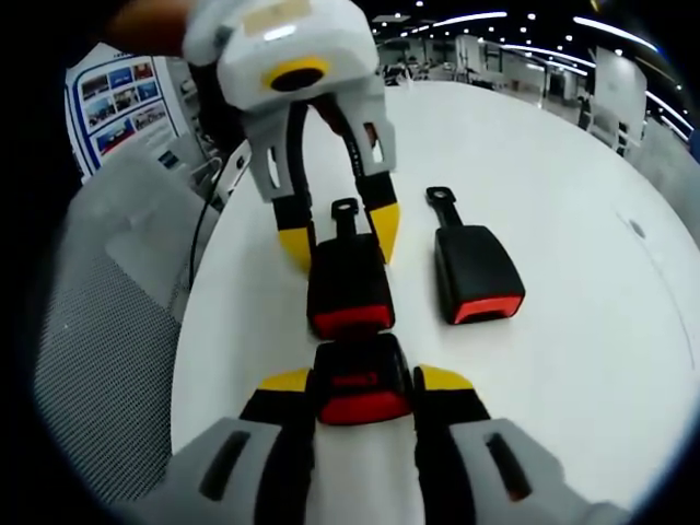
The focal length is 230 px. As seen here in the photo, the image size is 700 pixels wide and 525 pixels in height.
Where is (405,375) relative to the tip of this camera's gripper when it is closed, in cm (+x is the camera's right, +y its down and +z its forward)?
(2.0, -0.9, -2.0)

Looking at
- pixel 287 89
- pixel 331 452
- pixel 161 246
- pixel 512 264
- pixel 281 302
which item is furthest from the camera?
pixel 161 246

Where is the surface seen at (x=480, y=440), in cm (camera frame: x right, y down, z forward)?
(3.6, 5.0, 4.7)

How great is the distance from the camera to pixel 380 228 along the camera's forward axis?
0.157m

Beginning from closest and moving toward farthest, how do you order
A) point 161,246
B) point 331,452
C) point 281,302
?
point 331,452, point 281,302, point 161,246

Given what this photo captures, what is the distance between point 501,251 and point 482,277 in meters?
0.031

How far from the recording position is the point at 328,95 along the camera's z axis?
0.113 meters

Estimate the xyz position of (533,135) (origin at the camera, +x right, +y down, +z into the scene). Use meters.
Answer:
(0.413, -0.315, 0.355)

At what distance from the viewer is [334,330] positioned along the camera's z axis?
0.131 metres

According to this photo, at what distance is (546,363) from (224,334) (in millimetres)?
237

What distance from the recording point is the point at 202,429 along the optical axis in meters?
0.108

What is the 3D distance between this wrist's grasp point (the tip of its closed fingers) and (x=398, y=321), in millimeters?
42

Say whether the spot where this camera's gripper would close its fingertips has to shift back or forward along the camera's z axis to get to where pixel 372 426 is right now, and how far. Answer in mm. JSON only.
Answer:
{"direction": "back", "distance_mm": 18}

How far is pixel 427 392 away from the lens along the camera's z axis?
8.2 cm

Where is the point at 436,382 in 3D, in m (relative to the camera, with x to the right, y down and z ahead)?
(0.034, 0.049, 0.088)

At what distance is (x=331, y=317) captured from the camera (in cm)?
12.4

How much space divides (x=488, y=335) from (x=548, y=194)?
229mm

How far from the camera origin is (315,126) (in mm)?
495

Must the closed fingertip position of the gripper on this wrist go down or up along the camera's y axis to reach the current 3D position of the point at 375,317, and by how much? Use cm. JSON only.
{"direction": "up", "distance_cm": 3.5}

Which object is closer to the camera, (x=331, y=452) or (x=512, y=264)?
(x=331, y=452)

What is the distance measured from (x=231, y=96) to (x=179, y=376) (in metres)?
0.203

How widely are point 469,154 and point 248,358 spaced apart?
0.370 meters

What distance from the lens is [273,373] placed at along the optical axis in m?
0.135

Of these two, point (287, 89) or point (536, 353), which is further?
point (536, 353)

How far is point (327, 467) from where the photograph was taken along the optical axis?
0.093 metres

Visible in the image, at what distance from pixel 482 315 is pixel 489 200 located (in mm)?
148

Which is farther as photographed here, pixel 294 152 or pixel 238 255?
pixel 238 255
